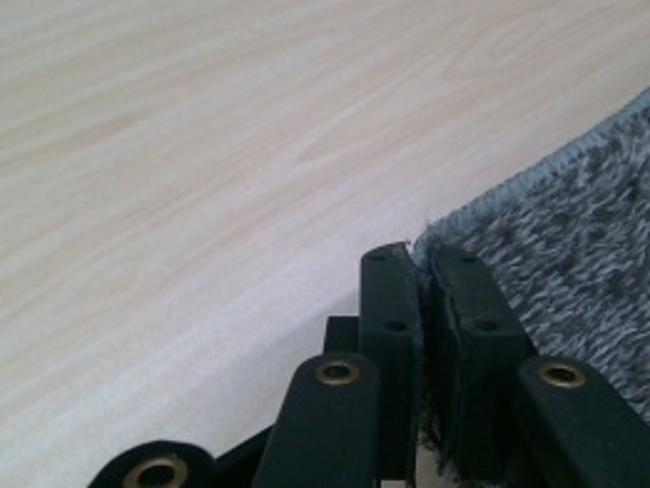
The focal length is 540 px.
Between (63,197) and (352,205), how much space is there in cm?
10.0

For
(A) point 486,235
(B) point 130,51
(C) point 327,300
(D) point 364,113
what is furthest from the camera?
(B) point 130,51

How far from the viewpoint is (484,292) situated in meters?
0.088

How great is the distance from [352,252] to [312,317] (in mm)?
27

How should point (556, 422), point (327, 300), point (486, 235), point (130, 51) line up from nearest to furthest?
point (556, 422) < point (486, 235) < point (327, 300) < point (130, 51)

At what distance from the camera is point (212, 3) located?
0.836ft

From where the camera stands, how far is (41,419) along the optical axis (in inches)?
6.04

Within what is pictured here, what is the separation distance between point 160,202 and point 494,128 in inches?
5.01

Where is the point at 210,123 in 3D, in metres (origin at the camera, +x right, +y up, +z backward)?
(-0.043, 0.046, -0.213)

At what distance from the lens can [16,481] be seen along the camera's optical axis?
0.145 m

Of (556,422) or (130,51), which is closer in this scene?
(556,422)

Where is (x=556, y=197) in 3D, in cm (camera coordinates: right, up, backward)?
(5.7, 1.1, -13.0)

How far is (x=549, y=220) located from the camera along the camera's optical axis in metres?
0.131

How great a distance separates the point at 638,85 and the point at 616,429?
20.8 centimetres

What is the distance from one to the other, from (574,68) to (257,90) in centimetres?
13.4

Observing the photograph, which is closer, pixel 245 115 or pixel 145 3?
pixel 245 115

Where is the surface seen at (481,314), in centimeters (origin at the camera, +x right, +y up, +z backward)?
(2.4, -1.1, -8.1)

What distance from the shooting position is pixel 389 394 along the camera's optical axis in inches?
3.13

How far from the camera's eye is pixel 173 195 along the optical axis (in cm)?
19.5

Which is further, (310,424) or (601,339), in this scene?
(601,339)

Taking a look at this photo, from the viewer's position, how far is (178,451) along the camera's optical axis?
0.208ft

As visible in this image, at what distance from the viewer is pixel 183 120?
0.704ft

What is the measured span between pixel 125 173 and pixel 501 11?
0.592 ft
